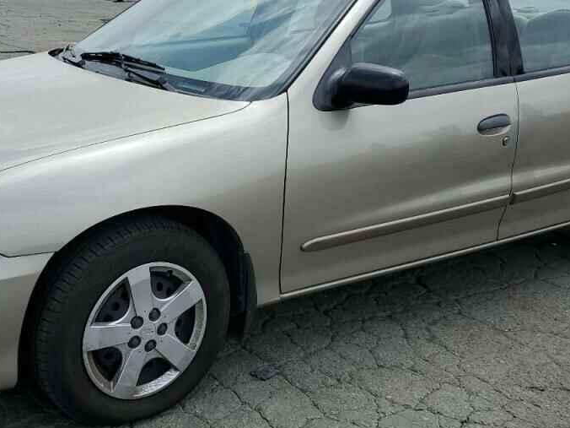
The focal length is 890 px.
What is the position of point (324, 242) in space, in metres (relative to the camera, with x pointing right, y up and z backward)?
(0.14, -0.11, -3.37)

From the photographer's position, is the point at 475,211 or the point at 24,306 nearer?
the point at 24,306

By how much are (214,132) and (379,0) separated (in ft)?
3.20

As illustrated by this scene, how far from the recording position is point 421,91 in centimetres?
362

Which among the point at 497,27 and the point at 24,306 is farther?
the point at 497,27

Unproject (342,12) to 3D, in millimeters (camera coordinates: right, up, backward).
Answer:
(221, 780, -3476)

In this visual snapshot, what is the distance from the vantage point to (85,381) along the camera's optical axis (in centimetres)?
286

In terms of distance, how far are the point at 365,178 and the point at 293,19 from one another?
717mm

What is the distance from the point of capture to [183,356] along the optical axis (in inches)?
121

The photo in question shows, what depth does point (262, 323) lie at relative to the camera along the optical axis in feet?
13.0

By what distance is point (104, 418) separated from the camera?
2.96 metres

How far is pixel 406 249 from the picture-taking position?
3699 millimetres

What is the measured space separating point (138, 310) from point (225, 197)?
0.48 m

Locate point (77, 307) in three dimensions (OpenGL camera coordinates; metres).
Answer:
(-0.65, -0.29, -2.74)

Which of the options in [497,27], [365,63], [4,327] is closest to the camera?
[4,327]

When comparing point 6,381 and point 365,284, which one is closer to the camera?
point 6,381

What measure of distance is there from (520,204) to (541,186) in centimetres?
13

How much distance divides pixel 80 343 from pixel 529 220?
2270 millimetres

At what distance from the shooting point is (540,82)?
4011 millimetres

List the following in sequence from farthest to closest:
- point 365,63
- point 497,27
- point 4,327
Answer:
point 497,27 > point 365,63 > point 4,327

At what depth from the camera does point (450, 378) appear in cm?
355

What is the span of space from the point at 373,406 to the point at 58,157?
1464 millimetres

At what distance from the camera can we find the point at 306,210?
3.27 meters
